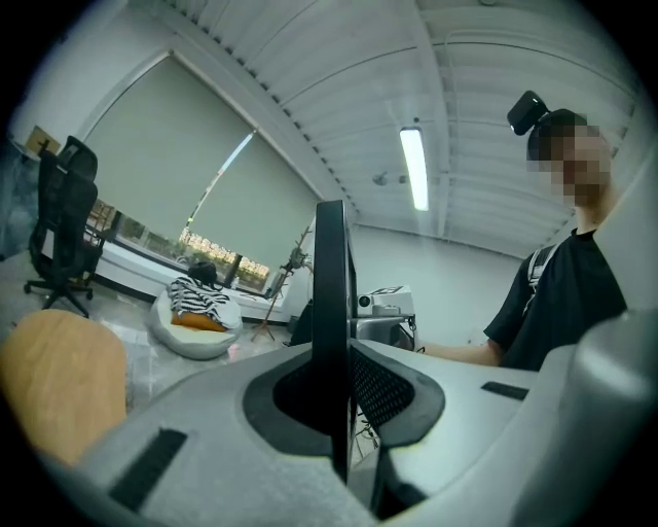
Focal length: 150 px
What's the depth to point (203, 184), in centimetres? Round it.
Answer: 136
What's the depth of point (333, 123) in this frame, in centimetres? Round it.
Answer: 148
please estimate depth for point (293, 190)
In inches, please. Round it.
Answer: 90
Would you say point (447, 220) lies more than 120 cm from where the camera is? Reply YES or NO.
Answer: YES
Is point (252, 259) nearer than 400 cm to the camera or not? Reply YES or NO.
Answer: YES
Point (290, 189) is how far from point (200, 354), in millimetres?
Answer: 2341
